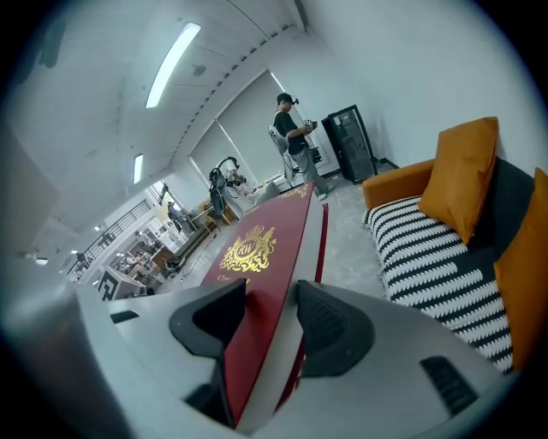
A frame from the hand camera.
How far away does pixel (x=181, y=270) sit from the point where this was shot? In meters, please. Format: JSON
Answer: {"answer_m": 3.1}
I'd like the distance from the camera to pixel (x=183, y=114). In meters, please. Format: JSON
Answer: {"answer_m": 2.1}
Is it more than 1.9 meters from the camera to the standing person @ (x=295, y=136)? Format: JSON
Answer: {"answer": false}
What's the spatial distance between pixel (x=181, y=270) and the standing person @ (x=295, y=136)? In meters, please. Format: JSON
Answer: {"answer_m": 4.1}
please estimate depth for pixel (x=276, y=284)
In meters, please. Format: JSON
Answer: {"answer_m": 0.1}
